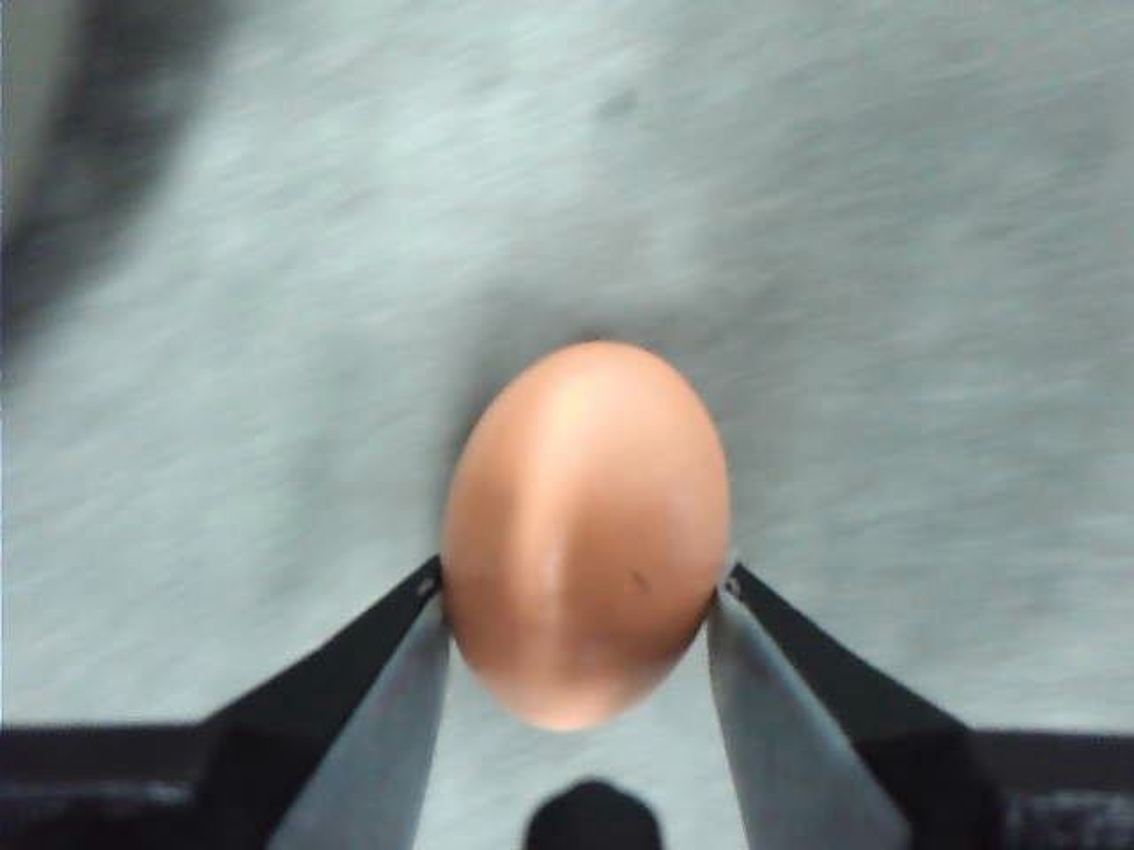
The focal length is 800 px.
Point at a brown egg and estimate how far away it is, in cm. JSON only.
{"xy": [585, 553], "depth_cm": 10.3}
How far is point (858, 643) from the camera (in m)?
0.147
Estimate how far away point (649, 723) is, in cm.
14.7
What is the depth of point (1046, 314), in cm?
14.6
